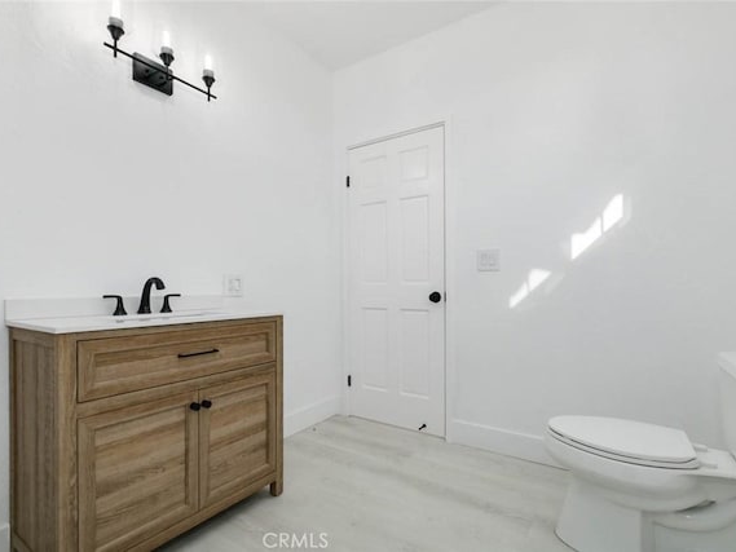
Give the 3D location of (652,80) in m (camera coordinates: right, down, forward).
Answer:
(1.33, -0.91, 1.76)

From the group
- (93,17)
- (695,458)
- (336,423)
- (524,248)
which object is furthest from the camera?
(336,423)

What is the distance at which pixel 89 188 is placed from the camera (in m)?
1.58

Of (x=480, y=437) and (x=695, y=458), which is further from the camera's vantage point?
(x=480, y=437)

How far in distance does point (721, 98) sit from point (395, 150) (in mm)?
1648

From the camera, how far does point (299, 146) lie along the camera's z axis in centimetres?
257

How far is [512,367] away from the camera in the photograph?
7.00ft

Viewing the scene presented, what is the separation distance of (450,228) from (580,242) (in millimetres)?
711

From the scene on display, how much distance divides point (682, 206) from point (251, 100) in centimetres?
228

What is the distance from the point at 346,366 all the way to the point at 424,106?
1.86 meters

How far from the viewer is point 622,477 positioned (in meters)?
1.22

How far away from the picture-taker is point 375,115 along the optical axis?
2661 millimetres

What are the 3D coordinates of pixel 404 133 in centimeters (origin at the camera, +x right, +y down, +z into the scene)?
(24, -94, 254)

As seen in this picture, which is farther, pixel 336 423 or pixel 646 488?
pixel 336 423

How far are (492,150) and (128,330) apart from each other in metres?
1.98

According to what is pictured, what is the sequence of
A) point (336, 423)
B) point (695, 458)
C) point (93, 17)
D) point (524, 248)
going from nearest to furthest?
point (695, 458)
point (93, 17)
point (524, 248)
point (336, 423)

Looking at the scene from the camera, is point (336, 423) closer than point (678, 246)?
No

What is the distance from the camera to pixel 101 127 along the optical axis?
161 centimetres

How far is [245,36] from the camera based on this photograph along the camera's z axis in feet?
7.27

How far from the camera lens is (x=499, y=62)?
219 cm

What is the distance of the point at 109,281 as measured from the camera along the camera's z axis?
162cm

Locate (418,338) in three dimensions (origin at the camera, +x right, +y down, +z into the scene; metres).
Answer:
(0.33, 0.40, 2.50)

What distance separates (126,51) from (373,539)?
223 centimetres
